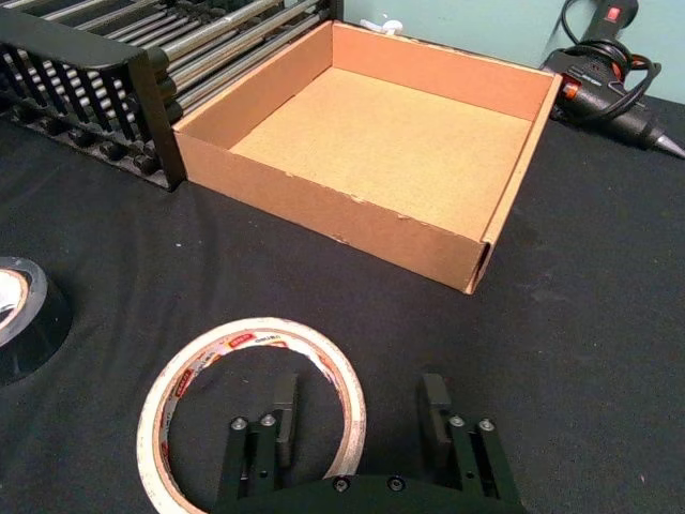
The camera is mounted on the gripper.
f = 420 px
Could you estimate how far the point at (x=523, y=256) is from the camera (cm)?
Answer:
Approx. 24.4 cm
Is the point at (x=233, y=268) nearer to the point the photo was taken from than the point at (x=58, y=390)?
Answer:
No
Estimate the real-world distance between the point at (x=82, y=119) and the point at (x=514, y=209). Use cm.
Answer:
Approx. 29.8 cm
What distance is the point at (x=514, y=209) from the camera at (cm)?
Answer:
Approx. 27.1 cm
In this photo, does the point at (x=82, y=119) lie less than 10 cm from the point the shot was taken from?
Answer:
No
